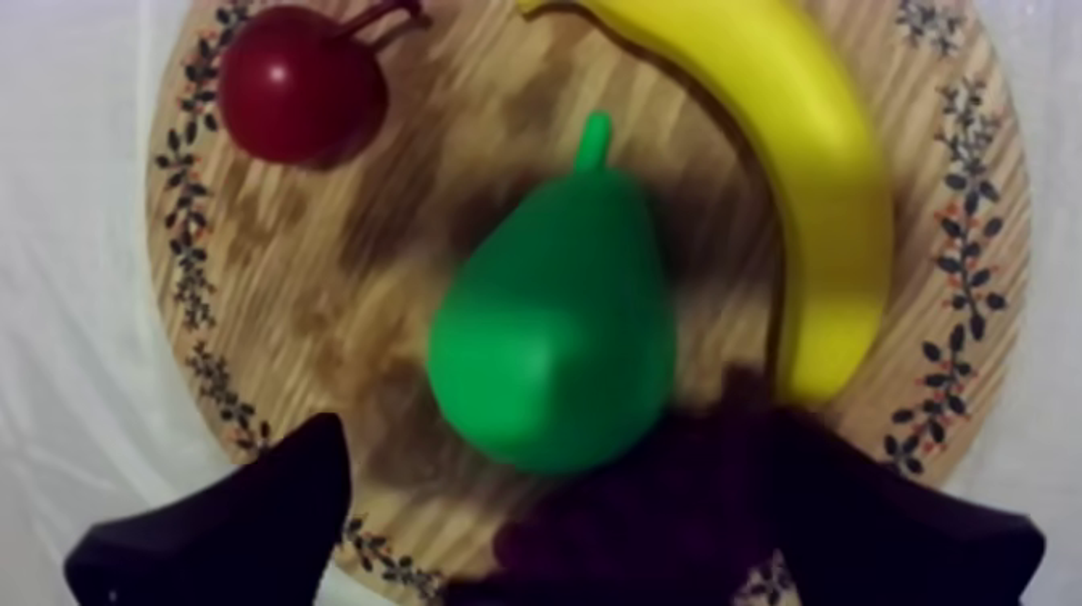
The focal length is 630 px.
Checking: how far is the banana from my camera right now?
roughly 147 millimetres

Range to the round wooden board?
roughly 226 millimetres

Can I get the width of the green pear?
roughly 77 millimetres

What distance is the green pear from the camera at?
roughly 147 millimetres

